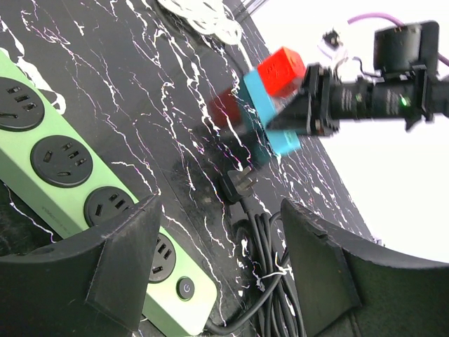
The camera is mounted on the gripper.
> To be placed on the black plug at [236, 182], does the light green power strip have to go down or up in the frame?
up
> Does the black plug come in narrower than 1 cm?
no
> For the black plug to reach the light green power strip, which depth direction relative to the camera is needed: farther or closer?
closer
